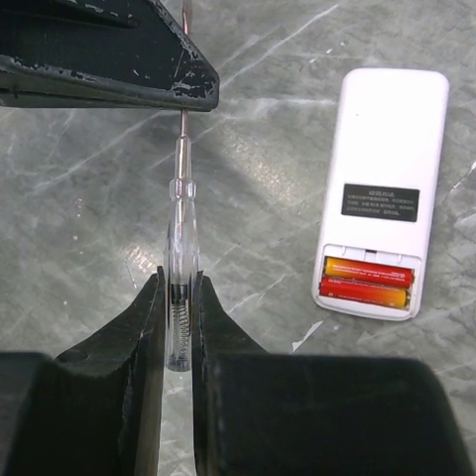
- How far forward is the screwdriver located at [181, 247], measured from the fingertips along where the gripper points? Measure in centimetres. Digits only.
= 1.0
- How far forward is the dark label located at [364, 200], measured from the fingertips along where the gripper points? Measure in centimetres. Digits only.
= 6.5
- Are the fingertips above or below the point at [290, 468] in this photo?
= Above.
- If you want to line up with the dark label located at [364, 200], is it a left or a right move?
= right
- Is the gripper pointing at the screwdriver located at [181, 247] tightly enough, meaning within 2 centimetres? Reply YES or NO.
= YES.
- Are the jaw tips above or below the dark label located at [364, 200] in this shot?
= Below.
